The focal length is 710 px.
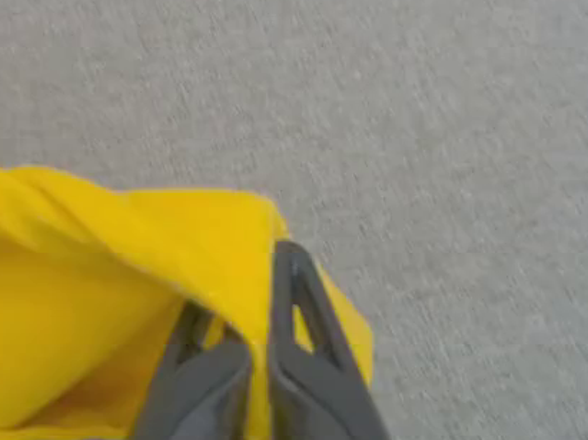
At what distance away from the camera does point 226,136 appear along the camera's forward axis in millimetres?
202

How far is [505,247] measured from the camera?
199 millimetres

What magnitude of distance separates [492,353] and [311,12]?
12.0 cm

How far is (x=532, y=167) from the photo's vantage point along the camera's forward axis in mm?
213

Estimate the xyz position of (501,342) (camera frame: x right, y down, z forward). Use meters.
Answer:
(0.052, 0.031, 0.185)

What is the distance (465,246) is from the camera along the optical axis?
0.646 ft

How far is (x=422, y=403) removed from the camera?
17.6 cm

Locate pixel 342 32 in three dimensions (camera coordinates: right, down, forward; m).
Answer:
(0.016, -0.061, 0.227)

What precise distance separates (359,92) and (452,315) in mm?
74

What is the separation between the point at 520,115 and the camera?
222mm

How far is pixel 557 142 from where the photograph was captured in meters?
0.220

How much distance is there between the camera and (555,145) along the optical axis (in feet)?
0.718

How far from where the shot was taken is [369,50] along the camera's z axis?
0.739 ft

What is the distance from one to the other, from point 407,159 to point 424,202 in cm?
1.5

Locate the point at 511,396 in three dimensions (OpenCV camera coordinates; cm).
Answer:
(5.3, 4.3, 17.8)

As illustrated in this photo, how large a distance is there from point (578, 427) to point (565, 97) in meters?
0.105
